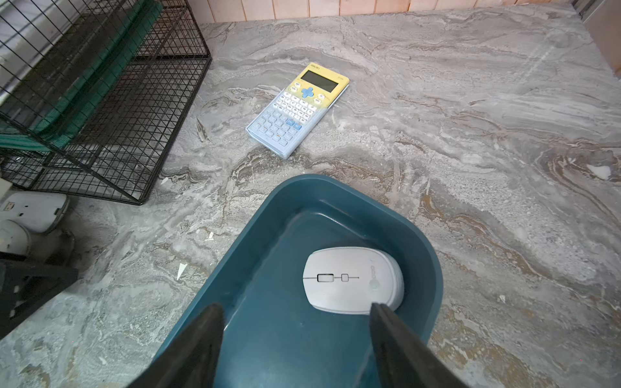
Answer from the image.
Question: How far in front of the end effector tip, along its axis, is the single teal storage box @ x=269, y=229 (mm)? Answer in a sentence.
Answer: Measured along the approach axis, the fingertips are short of the single teal storage box @ x=269, y=229 by 132 mm.

Question: Q: lateral offset of the single teal storage box @ x=269, y=229 from the end effector's fingertips. In mm, please. Answer in a sentence.
Answer: To line the gripper up with the single teal storage box @ x=269, y=229, it needs to move 33 mm left.

